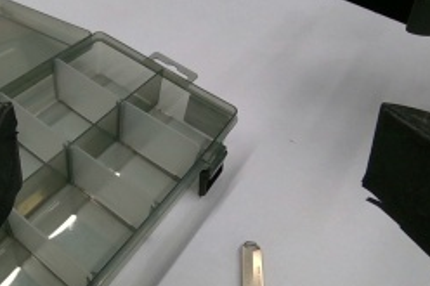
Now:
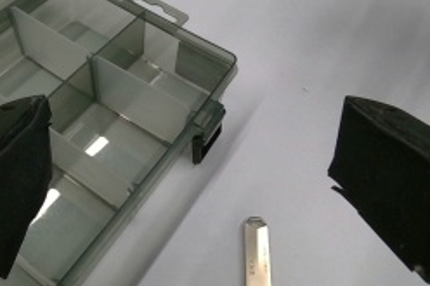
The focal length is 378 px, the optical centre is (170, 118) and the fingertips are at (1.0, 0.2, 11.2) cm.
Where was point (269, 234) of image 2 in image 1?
[262, 257]
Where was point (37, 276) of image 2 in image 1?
[65, 280]
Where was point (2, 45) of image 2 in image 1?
[37, 91]
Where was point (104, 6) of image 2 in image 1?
[128, 63]
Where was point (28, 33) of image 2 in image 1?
[65, 80]
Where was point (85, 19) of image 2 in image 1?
[109, 73]
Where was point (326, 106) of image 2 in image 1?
[310, 155]
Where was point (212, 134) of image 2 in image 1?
[216, 170]
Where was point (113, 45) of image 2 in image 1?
[136, 94]
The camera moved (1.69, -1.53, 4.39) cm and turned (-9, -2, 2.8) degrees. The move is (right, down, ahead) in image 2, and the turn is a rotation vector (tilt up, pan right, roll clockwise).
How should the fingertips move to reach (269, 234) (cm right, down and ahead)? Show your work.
In image 1: (262, 257)
Lens distortion: small
Corrected for the turn = (262, 257) rotated by (9, 2, -2.8) degrees = (277, 189)
Disparity in y = 189 − 234 = -45 px
Pixels from centre = 189 − 118 = 71 px
Depth = (focal length × move down − pixels from centre × move ahead) ÷ disparity = (378 × (-1.53) − 71 × 4.39) ÷ (-45) = (-578.34 − 311.69) ÷ (-45) = -890.03 ÷ (-45) = 19.8 cm
Right of the camera = (x − centre x) × depth ÷ focal length = (269 − 170) × 19.8 ÷ 378 = 5.2 cm
Down from the camera = (y − centre y) × depth ÷ focal length = (234 − 118) × 19.8 ÷ 378 = 6.1 cm
Offset = (right, down, depth) − fingertips = (5.2, 6.1, 19.8) − (1.0, 0.2, 11.2) = (4.2, 5.9, 8.6) cm
If I closed now, would that point be between the fingertips? no
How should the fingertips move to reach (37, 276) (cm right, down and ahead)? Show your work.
In image 1: (65, 280)
Lens distortion: small
Corrected for the turn = (65, 280) rotated by (9, 2, -2.8) degrees = (90, 217)
Disparity in y = 217 − 276 = -59 px
Pixels from centre = 217 − 118 = 99 px
Depth = (focal length × move down − pixels from centre × move ahead) ÷ disparity = (378 × (-1.53) − 99 × 4.39) ÷ (-59) = (-578.34 − 434.61) ÷ (-59) = -1012.95 ÷ (-59) = 17.2 cm
Right of the camera = (x − centre x) × depth ÷ focal length = (37 − 170) × 17.2 ÷ 378 = -6.1 cm
Down from the camera = (y − centre y) × depth ÷ focal length = (276 − 118) × 17.2 ÷ 378 = 7.2 cm
Offset = (right, down, depth) − fingertips = (-6.1, 7.2, 17.2) − (1.0, 0.2, 11.2) = (-7.1, 7.0, 6.0) cm
If I closed now, would that point be between the fingertips? no
